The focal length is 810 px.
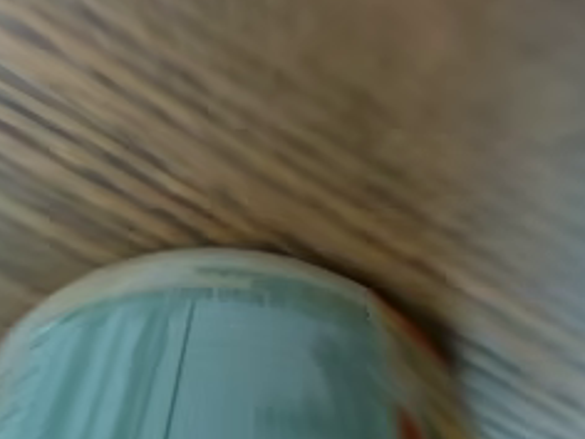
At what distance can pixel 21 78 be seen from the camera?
0.303ft

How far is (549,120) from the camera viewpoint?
96 millimetres

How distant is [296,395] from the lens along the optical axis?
82mm

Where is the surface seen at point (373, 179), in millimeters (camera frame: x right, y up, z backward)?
(9, 5, -99)

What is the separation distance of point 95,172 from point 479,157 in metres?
0.05

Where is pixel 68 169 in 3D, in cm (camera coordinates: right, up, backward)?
(-2.8, 0.6, -9.7)

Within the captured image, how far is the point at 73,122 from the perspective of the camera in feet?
0.31

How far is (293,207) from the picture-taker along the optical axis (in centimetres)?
10.0

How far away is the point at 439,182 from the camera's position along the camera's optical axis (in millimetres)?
99

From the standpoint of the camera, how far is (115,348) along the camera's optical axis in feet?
0.29

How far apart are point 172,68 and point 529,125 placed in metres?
0.04

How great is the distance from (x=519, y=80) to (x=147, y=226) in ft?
0.15

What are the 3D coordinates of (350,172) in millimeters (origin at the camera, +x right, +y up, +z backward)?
(7, 6, -98)

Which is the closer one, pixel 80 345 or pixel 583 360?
pixel 80 345

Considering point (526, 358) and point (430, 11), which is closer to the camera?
point (430, 11)

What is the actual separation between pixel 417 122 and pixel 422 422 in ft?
0.11

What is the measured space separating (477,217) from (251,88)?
1.25 inches

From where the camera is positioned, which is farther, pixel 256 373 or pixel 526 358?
pixel 526 358

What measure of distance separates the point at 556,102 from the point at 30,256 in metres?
0.07

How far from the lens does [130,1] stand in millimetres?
89

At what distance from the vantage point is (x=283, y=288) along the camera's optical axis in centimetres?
9.7
